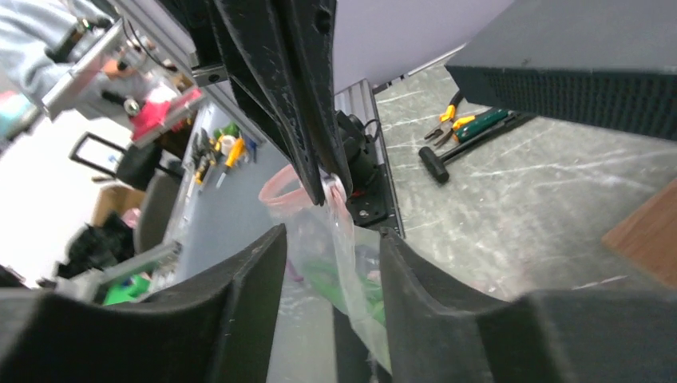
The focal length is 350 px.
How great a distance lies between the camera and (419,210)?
0.524m

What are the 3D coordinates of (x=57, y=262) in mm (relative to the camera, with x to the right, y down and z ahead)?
(-1940, 486, 2308)

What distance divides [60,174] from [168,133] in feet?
5.687

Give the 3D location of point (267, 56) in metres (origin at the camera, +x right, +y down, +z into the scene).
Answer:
(-0.032, -0.055, 0.141)

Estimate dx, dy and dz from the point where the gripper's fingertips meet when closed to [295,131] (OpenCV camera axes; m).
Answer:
(-0.016, -0.045, 0.006)

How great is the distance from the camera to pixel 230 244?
0.704 meters

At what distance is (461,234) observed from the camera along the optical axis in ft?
1.534

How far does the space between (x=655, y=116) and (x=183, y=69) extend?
759mm

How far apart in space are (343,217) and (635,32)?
0.541 ft

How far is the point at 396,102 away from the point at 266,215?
13.80 inches

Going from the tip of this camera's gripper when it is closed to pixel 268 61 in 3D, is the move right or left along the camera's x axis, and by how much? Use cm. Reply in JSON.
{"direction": "left", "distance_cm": 2.6}

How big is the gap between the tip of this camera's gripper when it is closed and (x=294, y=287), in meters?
0.437

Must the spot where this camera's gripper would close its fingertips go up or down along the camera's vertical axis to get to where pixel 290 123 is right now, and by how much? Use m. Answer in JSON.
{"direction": "up", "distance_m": 0.048}

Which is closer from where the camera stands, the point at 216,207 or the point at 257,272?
the point at 257,272

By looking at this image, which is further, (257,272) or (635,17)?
(635,17)

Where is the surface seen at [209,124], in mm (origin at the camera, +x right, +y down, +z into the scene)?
(-438, -213, 1117)

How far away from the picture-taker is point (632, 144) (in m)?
0.422

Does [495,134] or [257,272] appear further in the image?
[495,134]

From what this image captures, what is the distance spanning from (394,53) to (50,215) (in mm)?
2689

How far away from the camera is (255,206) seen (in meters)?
0.734

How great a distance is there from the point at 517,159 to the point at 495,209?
0.086 meters

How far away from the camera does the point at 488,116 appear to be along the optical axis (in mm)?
536

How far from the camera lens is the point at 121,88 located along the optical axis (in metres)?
1.235

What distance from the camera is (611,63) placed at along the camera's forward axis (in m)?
0.159

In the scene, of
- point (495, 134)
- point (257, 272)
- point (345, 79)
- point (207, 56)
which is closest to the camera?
point (257, 272)

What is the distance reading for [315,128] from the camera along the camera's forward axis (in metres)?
0.161

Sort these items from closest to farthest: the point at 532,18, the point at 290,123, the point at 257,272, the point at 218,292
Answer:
the point at 218,292
the point at 257,272
the point at 290,123
the point at 532,18
